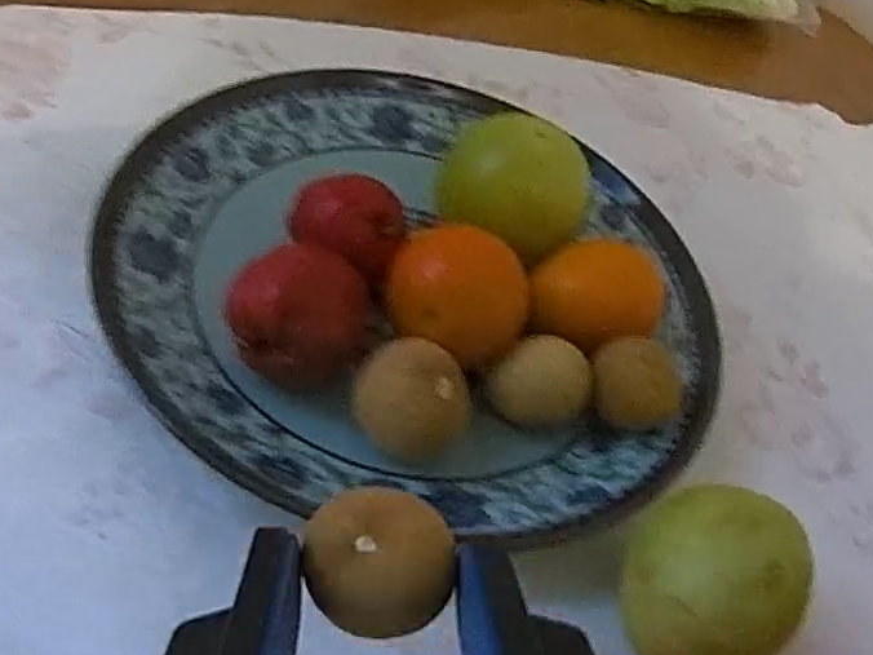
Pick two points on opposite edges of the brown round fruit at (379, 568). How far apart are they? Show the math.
Physical size ≈ 2.3 cm
Edges: (379, 487), (379, 638)
Size in the image = 638 - 487 = 151 px
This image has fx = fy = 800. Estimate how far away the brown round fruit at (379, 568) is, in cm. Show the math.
Depth = focal length * physical size / size in the image = 800 * 2.3 / 151 = 12.2 cm
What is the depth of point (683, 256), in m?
0.233
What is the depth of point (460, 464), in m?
0.185
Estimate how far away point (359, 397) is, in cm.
17.4
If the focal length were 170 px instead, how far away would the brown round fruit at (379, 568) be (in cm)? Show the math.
Depth = focal length * physical size / size in the image = 170 * 2.3 / 151 = 2.6 cm
